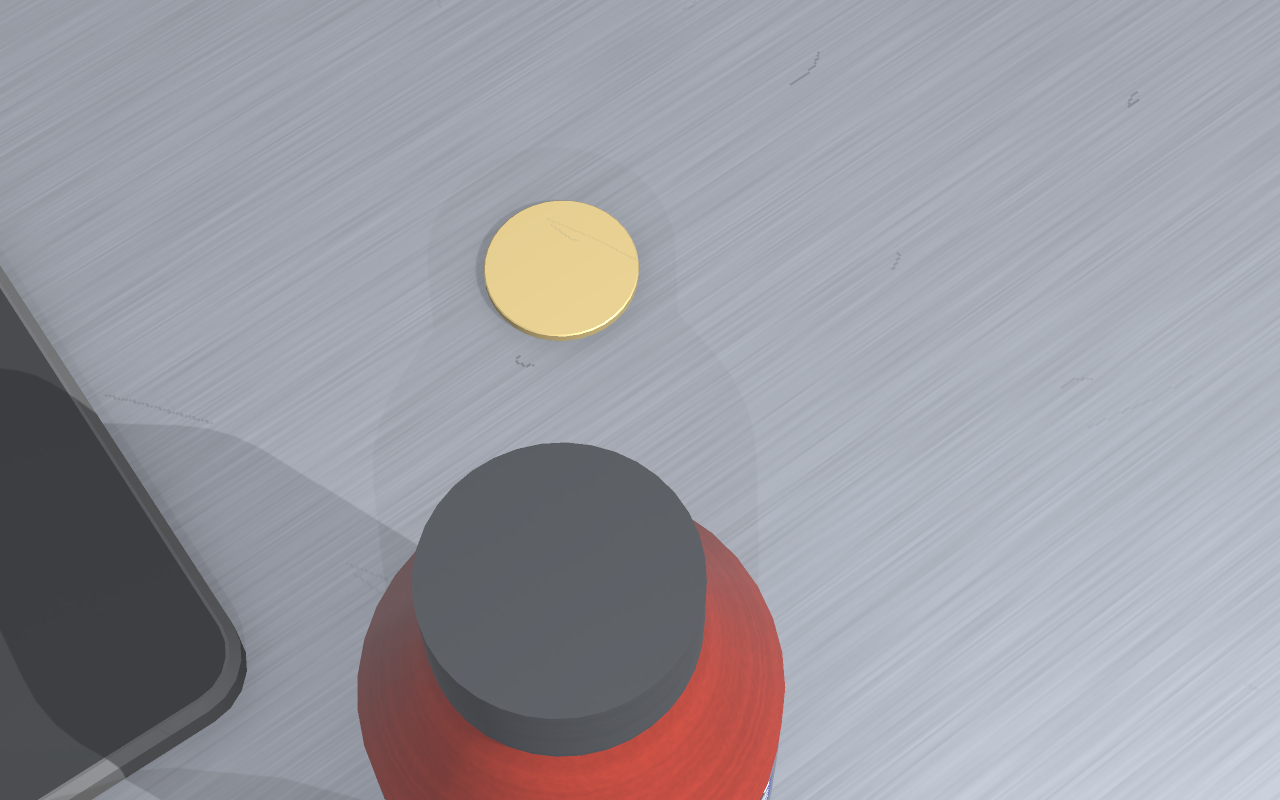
<question>Please report the distance between the lens and the bottle at column 570, row 645. Give it in inches.</question>
<answer>8.9 in</answer>
<question>The coin at column 561, row 270 further away than the surface at column 741, row 571? Yes or no?</question>
<answer>yes</answer>
<question>Need to know how much deeper the surface at column 539, row 305 is than the surface at column 413, row 686. Give it in inches.</question>
<answer>4.7 in</answer>
<question>So how far away from us is the surface at column 595, row 325 in this picture, in inches?</question>
<answer>14.2 in</answer>
<question>Along the viewing direction, how far away is the surface at column 381, row 49, in inches?</question>
<answer>15.2 in</answer>
<question>In this picture, how far from the camera is the surface at column 591, row 706, in inches?</question>
<answer>8.8 in</answer>
<question>Give me the direct distance from the coin at column 561, row 270 to the bottle at column 570, row 645. Give it in inches.</question>
<answer>5.8 in</answer>
